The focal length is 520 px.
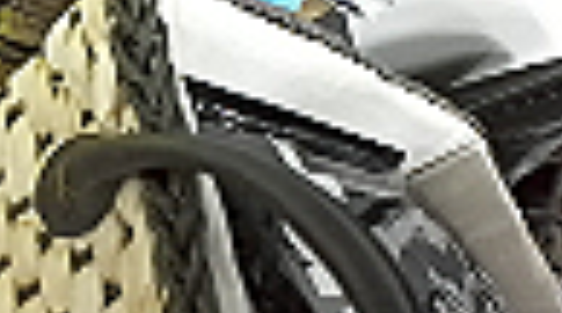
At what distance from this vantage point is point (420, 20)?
3.653 ft

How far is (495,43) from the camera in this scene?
3.924 ft

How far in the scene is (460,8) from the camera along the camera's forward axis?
1.095m

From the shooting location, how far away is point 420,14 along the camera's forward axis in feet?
3.633

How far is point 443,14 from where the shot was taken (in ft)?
3.629

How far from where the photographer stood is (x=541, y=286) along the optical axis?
414mm

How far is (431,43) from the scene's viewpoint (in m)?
1.176

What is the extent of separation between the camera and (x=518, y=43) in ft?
3.975

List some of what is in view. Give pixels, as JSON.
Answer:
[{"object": "basket", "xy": [2, 263]}, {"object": "dark looped handle", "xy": [223, 170]}]
